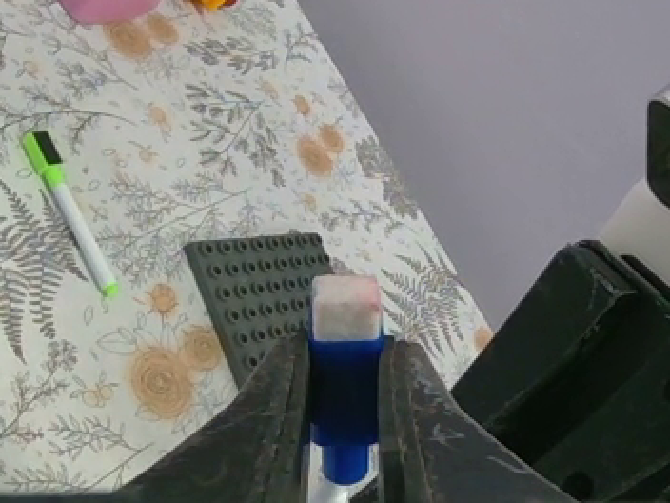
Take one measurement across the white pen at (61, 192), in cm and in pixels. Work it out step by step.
Real span ≈ 10.6 cm
Endpoints: (31, 132), (112, 294)
Span in the image = √((112 − 31)² + (294 − 132)²) = 181 px
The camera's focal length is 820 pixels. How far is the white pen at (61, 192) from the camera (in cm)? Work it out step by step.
Distance = focal length × real span ÷ span in the image = 820 × 10.6 ÷ 181 = 48.0 cm
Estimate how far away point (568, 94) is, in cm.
74.5
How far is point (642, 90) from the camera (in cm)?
71.4
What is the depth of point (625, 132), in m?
0.73
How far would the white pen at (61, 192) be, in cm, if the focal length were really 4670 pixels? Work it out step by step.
Distance = focal length × real span ÷ span in the image = 4670 × 10.6 ÷ 181 = 273.5 cm
